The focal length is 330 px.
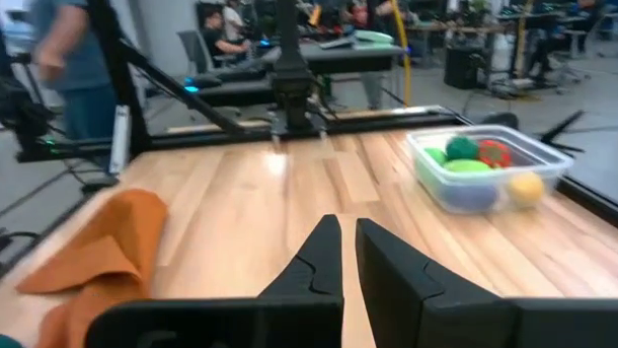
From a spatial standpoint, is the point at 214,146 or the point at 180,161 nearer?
the point at 180,161

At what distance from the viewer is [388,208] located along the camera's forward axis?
46.1 cm

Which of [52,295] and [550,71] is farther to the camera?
[550,71]

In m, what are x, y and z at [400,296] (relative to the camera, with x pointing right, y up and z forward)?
(0.018, -0.024, 0.065)

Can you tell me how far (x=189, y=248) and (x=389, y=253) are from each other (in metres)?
0.38

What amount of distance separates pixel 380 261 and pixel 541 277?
0.34 meters

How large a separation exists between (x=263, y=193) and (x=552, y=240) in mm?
389

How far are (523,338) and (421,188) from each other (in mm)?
495

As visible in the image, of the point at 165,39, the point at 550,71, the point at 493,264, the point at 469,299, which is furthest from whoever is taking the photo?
the point at 165,39

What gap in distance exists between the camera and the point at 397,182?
533 millimetres

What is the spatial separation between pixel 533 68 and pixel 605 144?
2015 millimetres

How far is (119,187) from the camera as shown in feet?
1.94

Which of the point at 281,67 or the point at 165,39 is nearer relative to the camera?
the point at 281,67

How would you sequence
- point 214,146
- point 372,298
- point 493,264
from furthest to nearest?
point 214,146
point 493,264
point 372,298

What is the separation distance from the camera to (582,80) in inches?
169.70

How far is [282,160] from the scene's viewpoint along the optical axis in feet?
2.13

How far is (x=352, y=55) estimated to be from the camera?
1.01 metres

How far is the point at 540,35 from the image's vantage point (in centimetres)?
385.4

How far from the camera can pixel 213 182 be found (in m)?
0.58

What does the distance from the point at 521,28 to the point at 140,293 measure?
464.6 cm

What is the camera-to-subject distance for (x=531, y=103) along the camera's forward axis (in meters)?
3.58

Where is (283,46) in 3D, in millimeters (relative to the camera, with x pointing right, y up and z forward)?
(-54, 269, 694)

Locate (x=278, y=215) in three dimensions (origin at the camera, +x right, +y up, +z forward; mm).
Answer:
(-43, -59, 466)
